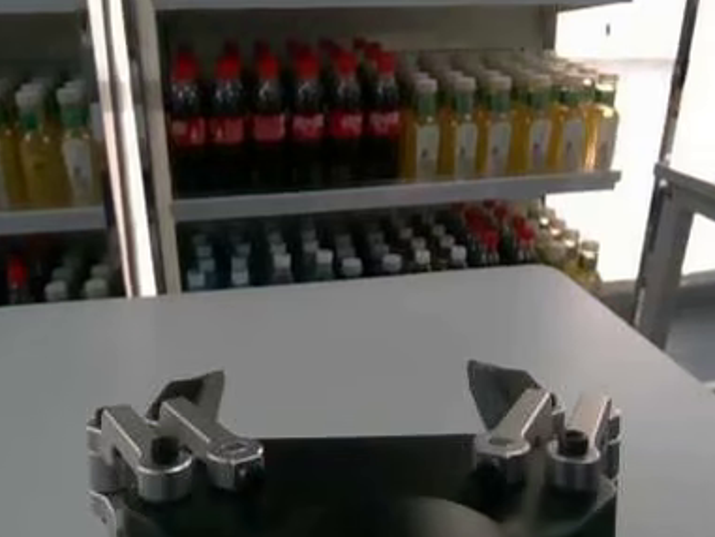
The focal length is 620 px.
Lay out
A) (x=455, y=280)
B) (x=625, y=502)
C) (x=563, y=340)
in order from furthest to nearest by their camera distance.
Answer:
1. (x=455, y=280)
2. (x=563, y=340)
3. (x=625, y=502)

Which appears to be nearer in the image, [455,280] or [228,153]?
[455,280]

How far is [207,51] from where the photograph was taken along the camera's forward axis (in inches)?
51.93

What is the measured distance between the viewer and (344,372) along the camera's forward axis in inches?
19.13

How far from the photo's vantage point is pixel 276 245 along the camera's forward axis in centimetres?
123.8

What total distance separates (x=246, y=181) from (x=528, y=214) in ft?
2.184

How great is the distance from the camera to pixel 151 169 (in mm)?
1053

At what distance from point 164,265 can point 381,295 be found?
0.633m

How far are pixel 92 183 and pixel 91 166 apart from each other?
2.9 centimetres

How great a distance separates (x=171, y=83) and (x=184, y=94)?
0.093 feet

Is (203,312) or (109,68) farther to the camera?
(109,68)

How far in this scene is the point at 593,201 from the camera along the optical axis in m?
1.899

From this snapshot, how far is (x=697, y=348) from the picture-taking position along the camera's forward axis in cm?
203.9

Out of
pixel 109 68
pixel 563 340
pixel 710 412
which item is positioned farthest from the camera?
pixel 109 68

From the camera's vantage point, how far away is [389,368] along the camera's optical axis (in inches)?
19.40

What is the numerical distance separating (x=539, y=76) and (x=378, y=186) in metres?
0.377

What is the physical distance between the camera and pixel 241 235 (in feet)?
4.401

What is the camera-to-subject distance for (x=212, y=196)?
1.104 metres

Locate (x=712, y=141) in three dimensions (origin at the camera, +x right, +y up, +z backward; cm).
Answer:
(113.0, 40.5, -200.7)

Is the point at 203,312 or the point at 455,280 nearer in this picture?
the point at 203,312

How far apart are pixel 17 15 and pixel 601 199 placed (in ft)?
5.310

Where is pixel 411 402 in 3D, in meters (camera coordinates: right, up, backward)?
(0.039, -0.097, -0.455)

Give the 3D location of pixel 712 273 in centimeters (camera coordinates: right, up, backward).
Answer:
(128.0, -1.5, -228.9)
